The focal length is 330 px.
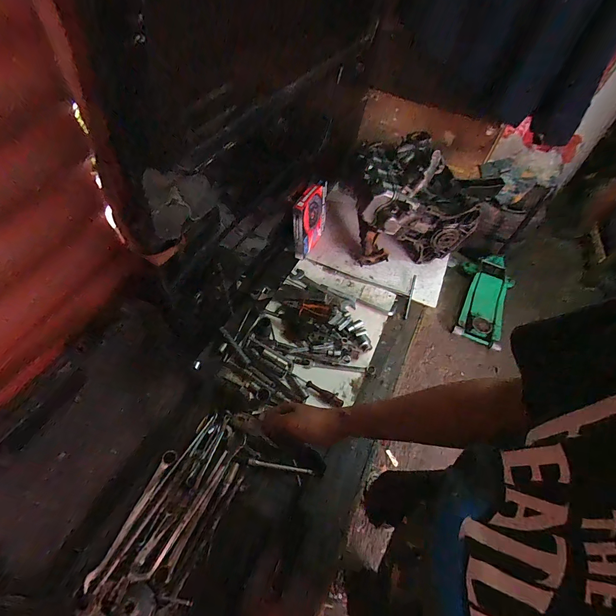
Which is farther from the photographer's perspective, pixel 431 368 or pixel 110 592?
pixel 431 368

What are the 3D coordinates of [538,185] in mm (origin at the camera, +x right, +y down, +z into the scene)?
(1391, -741, 1989)

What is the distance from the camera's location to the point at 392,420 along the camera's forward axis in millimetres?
520

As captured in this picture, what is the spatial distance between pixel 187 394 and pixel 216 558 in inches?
13.55

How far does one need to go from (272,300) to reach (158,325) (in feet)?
1.12

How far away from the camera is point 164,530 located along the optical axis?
64.4 cm

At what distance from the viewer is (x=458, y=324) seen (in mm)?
1888

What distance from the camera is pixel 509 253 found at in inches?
83.96

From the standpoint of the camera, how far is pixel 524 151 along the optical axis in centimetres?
190.3

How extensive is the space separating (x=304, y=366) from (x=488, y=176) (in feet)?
3.12

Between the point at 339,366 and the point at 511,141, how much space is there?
71.81 inches

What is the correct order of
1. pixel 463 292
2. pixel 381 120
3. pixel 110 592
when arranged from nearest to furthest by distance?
1. pixel 110 592
2. pixel 381 120
3. pixel 463 292

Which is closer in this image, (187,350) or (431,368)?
(187,350)

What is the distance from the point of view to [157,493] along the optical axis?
0.67 m

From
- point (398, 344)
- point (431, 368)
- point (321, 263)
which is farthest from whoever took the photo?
point (431, 368)

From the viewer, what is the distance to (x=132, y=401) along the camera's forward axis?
0.73 m

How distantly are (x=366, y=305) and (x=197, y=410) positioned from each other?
59.4cm

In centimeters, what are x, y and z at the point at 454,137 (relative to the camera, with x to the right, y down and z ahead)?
(53.0, -62.0, 119.3)

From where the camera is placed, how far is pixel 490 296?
1899 millimetres

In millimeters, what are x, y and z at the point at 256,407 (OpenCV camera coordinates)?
(-134, 256, 848)

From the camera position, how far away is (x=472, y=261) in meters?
2.13

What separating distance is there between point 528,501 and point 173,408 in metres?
0.72

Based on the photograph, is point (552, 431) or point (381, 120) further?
point (381, 120)
